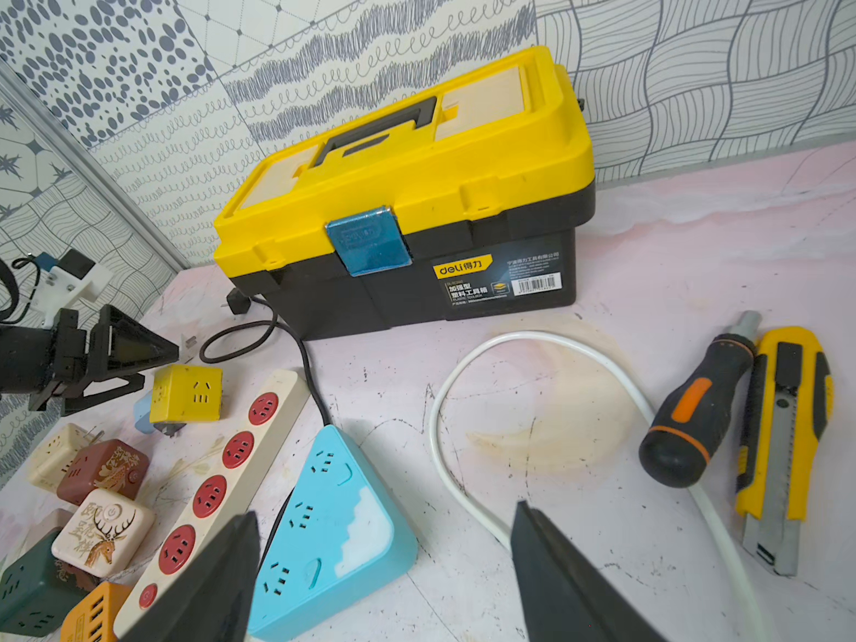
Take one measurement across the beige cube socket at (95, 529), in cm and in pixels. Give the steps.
Real size ~ 6.4 cm
Opposite edges: (73, 515), (134, 553)
Apparent size = sqrt((134 - 73)**2 + (553 - 515)**2) = 72 px
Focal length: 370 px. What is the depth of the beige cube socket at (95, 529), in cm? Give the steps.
Depth = focal length * real size / apparent size = 370 * 6.4 / 72 = 32.9 cm
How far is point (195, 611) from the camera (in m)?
0.07
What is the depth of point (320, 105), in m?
0.52
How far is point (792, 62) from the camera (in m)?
0.35
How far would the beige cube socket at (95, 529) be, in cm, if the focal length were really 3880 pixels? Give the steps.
Depth = focal length * real size / apparent size = 3880 * 6.4 / 72 = 344.9 cm
